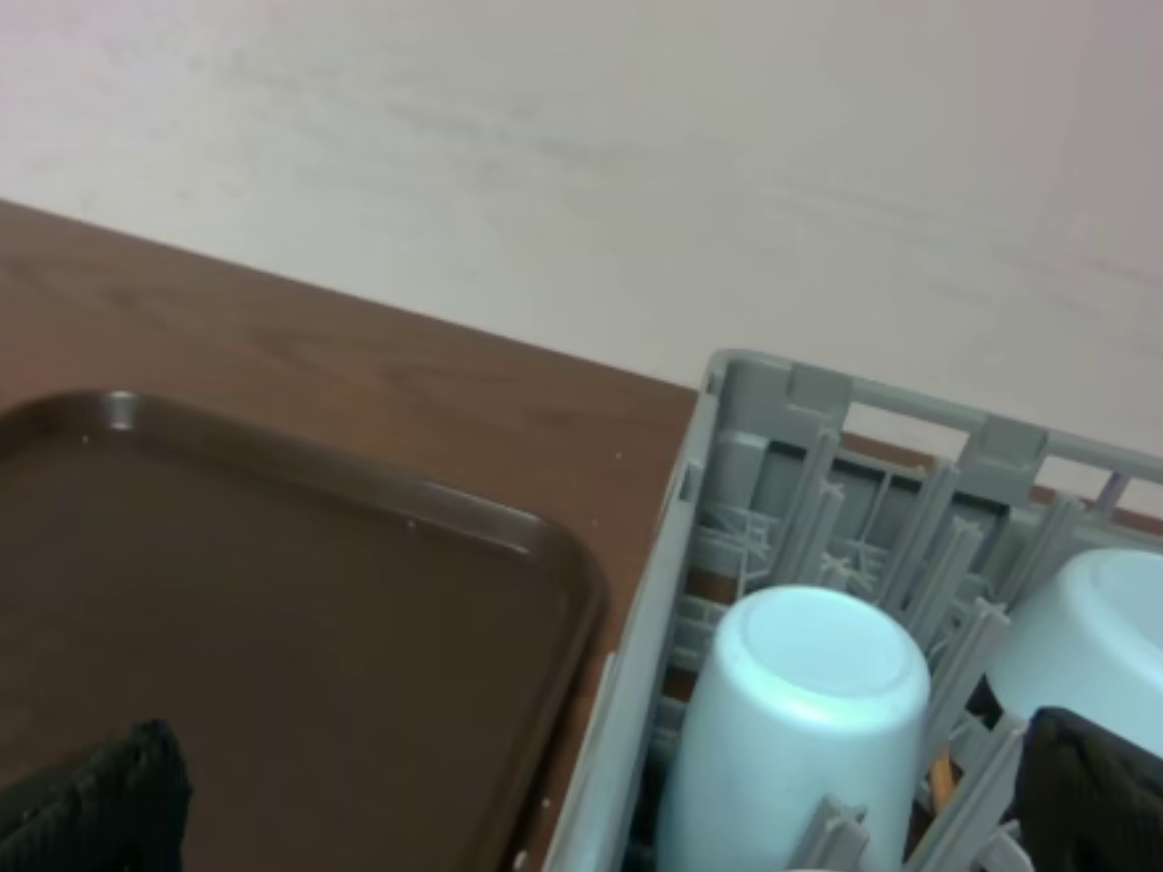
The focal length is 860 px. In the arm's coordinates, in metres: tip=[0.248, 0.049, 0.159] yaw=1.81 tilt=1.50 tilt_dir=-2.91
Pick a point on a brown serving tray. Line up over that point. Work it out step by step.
Brown serving tray: at (128, 564)
Where the gripper would land: below the picture
Error right in the picture ~ -0.167 m
Error up in the picture ~ 0.223 m
Picture right, in the arm's axes = (cos(yaw), sin(yaw)) = (cos(1.81), sin(1.81)) = (-0.237, 0.972)
Picture up, in the arm's axes = (-sin(yaw), cos(yaw)) = (-0.972, -0.237)
Move = error right * picture right + error up * picture up = -0.167 * (-0.237, 0.972) + 0.223 * (-0.972, -0.237) = (-0.177, -0.215) m
Target = tip + move = (0.248, 0.049) + (-0.177, -0.215) = (0.071, -0.166) m
Distance to move = sqrt((-0.177)**2 + (-0.215)**2) = 0.278 m
Lined up before the move (within 0.02 m)? 0.278 >= 0.02, so no
